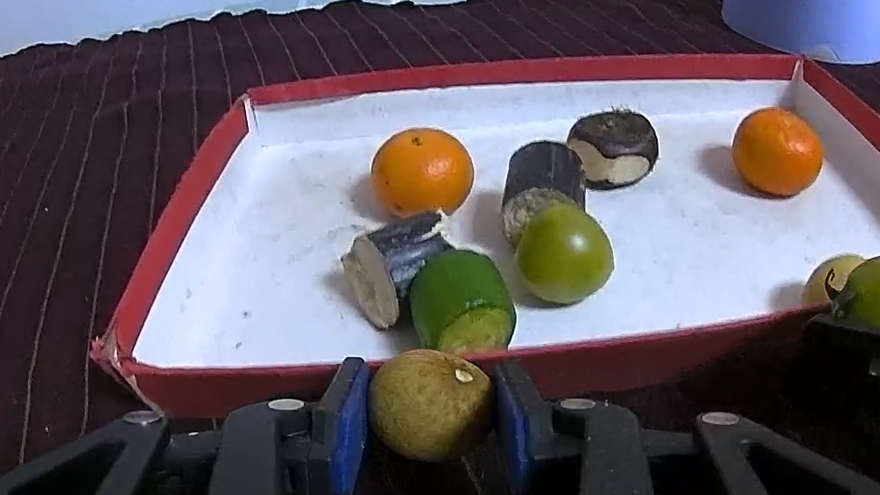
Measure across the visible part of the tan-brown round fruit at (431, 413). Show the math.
Real span ≈ 2.5 cm
Edges: (431, 350), (431, 461)
Apparent span = 461 - 350 = 111 px
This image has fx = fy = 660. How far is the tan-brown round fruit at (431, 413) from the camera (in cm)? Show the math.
Depth = focal length * real span / apparent span = 660 * 2.5 / 111 = 14.9 cm
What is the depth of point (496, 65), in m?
0.332
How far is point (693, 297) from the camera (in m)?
0.229
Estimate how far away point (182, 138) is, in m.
0.376
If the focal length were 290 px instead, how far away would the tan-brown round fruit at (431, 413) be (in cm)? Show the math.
Depth = focal length * real span / apparent span = 290 * 2.5 / 111 = 6.5 cm
